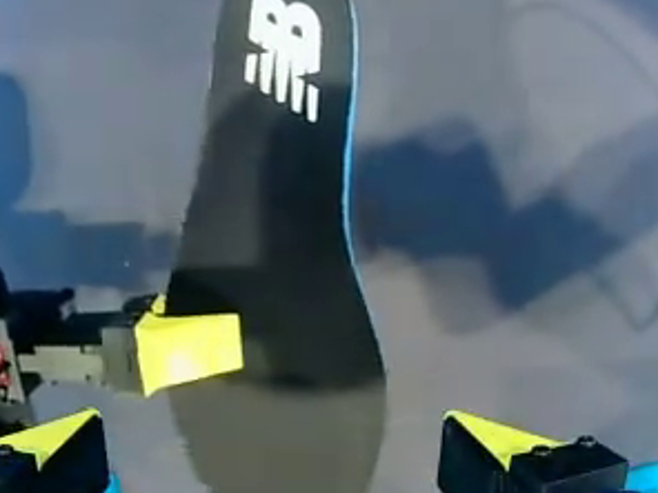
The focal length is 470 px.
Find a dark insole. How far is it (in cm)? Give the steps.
Location: (283, 436)
Edges: (178, 254), (349, 246)
Size in the image = sqrt((349 - 178)^2 + (254 - 246)^2) = 171 px
Actual size ≈ 6.5 cm
Distance = focal length * actual size / size in the image = 470 * 6.5 / 171 = 17.9 cm
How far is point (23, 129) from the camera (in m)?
0.442
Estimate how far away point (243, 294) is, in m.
0.176
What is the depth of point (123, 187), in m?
0.432
